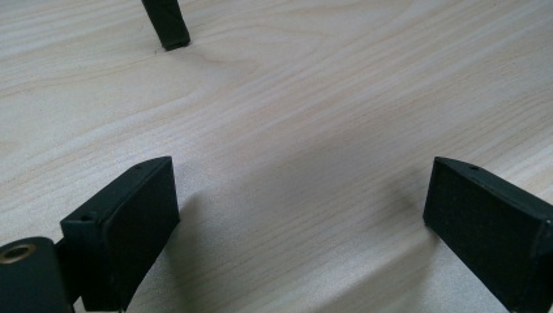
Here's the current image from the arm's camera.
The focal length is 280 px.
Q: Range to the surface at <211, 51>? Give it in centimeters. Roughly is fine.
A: It's about 14 centimeters away.
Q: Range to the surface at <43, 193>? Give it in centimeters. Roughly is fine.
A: It's about 11 centimeters away.
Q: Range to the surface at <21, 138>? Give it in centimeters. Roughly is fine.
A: It's about 12 centimeters away.
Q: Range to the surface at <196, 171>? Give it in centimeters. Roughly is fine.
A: It's about 11 centimeters away.
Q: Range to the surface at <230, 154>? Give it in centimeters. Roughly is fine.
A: It's about 12 centimeters away.
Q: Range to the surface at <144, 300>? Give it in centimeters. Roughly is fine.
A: It's about 8 centimeters away.
